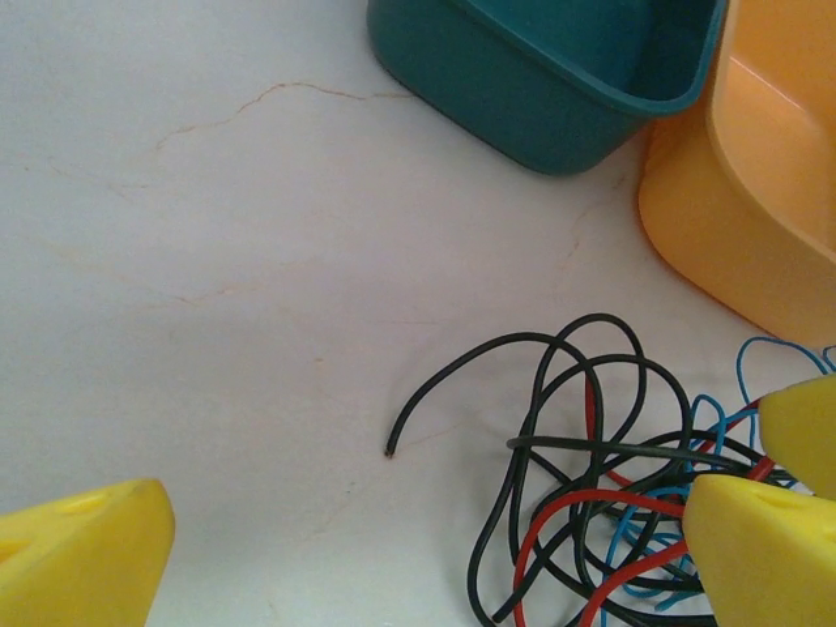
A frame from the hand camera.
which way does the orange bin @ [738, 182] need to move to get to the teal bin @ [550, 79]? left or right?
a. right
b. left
b
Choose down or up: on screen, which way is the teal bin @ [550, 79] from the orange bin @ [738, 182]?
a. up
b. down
a
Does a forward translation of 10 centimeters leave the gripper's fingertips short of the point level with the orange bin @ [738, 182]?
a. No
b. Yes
b
